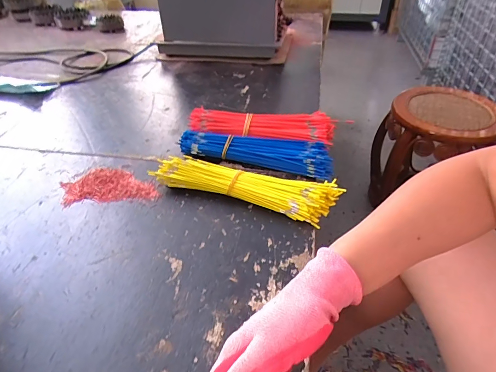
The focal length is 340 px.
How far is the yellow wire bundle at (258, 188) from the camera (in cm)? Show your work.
Opposite edges: (158, 160), (330, 208)
Real size ≈ 26.2 cm
Size in pixels = √((330 - 158)² + (208 - 160)²) = 179 px
Depth = focal length · real size / size in pixels = 340 · 26.2 / 179 = 49.8 cm
